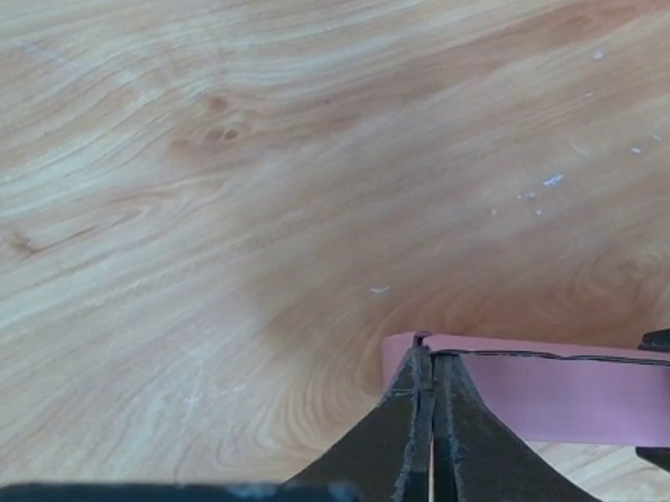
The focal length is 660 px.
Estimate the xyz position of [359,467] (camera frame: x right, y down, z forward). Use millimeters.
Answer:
(3, 28, 83)

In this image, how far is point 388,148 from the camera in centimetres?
24.3

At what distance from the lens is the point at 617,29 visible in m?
0.252

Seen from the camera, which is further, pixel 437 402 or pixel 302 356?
pixel 302 356

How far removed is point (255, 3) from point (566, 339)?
16.7cm

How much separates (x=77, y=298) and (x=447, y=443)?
6.83 inches

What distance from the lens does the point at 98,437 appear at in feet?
0.754

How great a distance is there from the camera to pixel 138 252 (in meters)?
0.234

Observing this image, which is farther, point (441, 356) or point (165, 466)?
point (165, 466)

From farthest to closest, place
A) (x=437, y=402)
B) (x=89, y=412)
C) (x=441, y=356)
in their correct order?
(x=89, y=412) → (x=441, y=356) → (x=437, y=402)

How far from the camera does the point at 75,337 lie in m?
0.231

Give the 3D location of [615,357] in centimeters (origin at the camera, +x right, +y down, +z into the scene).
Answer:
(7.0, 2.6, 15.4)

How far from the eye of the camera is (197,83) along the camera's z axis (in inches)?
9.41

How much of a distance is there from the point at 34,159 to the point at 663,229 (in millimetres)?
230

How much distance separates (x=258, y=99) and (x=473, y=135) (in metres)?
0.079

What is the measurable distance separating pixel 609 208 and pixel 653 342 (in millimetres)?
84

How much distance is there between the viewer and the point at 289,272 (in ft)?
0.780

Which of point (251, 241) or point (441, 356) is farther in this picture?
point (251, 241)

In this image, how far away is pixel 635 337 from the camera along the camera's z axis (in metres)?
0.246

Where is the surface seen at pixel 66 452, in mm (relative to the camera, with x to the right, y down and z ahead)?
(-87, 67, 229)

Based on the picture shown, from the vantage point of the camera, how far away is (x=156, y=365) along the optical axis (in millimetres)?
233

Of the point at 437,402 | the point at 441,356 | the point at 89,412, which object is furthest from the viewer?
the point at 89,412
